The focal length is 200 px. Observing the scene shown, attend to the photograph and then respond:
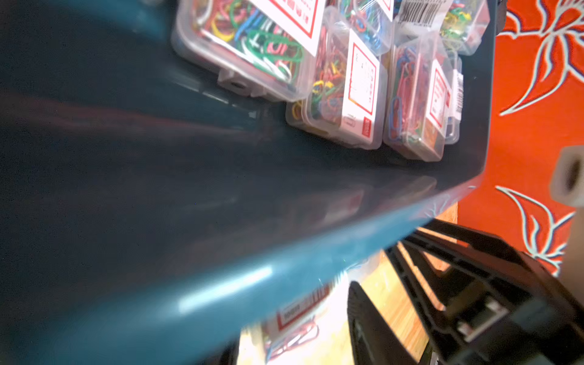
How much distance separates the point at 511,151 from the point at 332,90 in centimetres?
62.1

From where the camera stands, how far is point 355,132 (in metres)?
0.108

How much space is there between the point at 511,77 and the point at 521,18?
113 mm

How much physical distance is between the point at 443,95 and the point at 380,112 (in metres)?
0.053

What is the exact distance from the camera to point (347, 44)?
3.85 inches

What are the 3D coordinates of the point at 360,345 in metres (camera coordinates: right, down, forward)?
(0.025, 0.062, 0.080)

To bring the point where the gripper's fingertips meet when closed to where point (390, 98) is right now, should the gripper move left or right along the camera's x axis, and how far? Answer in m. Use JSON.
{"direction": "right", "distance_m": 0.060}

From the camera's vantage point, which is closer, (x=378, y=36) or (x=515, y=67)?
(x=378, y=36)

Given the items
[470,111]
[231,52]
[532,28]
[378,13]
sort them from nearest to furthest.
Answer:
[231,52]
[378,13]
[470,111]
[532,28]

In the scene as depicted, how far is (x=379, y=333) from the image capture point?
6.6 cm

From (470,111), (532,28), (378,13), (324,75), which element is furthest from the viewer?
(532,28)

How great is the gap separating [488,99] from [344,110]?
15.7 centimetres

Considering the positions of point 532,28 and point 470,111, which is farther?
point 532,28

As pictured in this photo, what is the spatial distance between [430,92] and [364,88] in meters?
0.049

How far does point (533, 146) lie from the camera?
0.454 meters

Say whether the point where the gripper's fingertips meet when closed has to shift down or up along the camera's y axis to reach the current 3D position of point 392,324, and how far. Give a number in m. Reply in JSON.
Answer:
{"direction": "down", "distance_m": 0.108}

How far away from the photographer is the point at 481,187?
1.700 ft

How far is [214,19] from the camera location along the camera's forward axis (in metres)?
0.060

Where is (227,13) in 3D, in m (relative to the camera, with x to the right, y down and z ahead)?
(-0.020, -0.045, 0.061)

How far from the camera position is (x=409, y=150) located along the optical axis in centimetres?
13.4

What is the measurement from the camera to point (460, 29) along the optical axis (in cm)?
14.0

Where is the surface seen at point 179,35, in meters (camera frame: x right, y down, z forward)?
(-0.034, -0.039, 0.060)

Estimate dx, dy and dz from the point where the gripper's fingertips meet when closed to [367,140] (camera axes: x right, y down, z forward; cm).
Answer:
(4.1, -6.9, 2.1)

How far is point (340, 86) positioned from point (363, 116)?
0.073 feet

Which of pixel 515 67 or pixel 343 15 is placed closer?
pixel 343 15

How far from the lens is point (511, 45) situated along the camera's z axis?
45.9 cm

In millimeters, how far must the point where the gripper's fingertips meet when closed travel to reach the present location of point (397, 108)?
115
